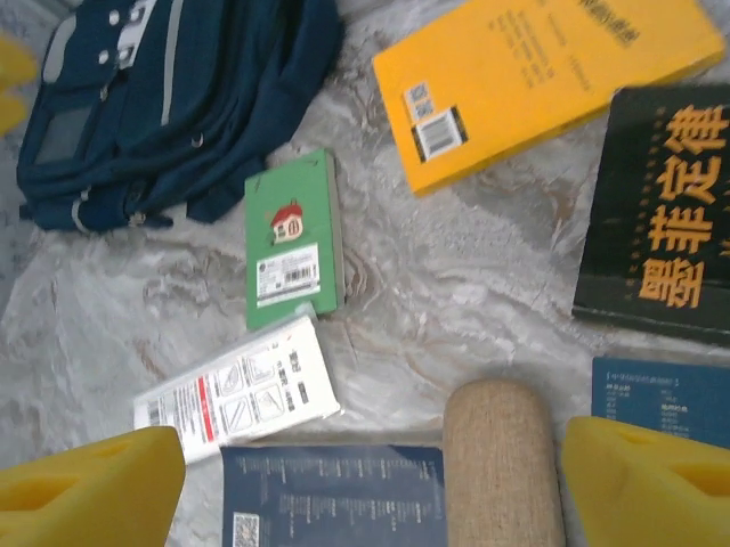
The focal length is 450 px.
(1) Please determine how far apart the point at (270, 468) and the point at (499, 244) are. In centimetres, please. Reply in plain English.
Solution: It comes to 23.2 cm.
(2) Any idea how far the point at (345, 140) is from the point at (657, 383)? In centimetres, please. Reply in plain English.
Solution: I get 30.1 cm.
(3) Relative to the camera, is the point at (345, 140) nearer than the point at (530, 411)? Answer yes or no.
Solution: no
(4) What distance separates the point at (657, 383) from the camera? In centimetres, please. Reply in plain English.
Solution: Its depth is about 23.5 cm.
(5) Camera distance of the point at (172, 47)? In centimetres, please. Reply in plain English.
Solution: Estimated at 42.1 cm.
